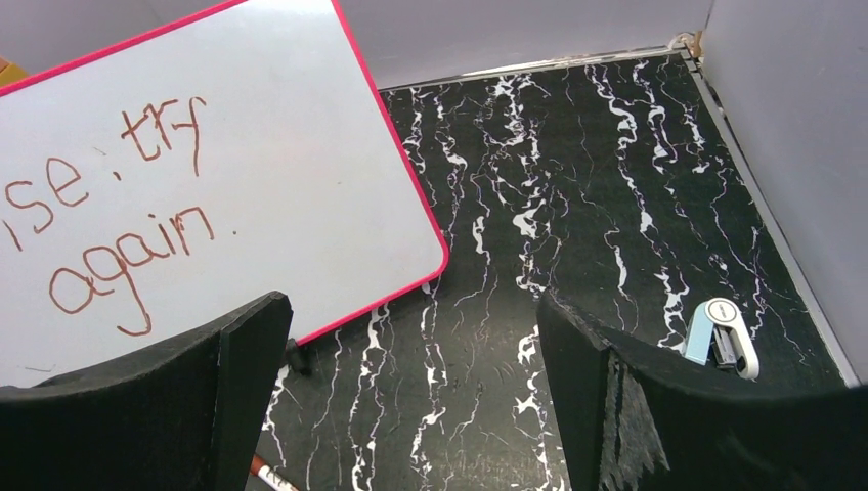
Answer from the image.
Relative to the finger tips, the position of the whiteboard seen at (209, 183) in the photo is higher.
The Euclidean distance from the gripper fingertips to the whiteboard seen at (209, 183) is 32 cm.
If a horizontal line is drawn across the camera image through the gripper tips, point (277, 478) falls below it.
